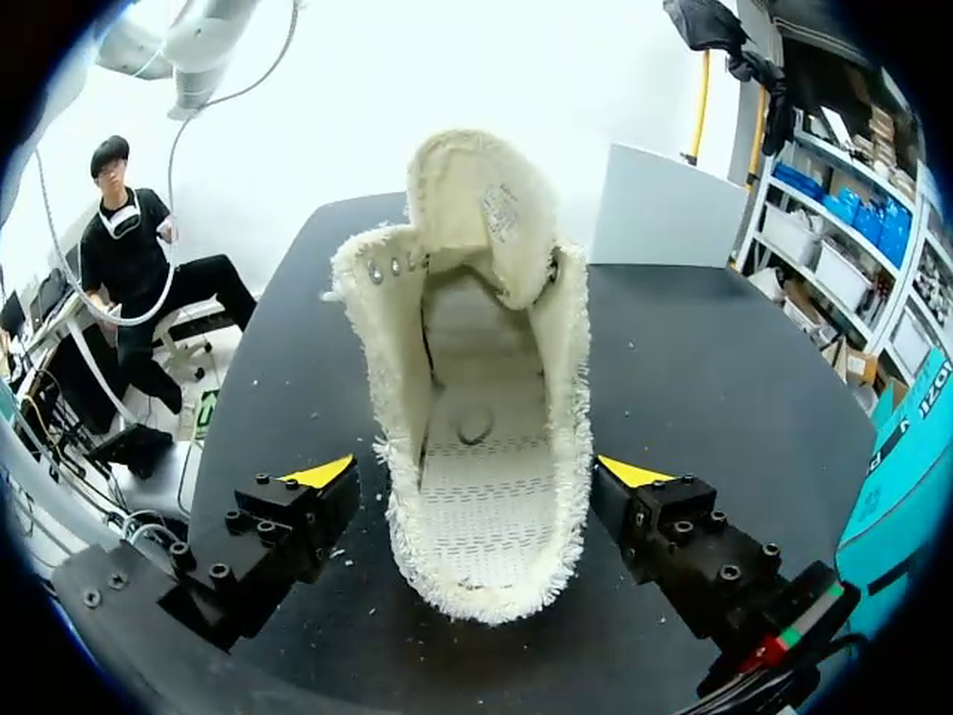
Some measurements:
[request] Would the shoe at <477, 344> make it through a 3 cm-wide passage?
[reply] no
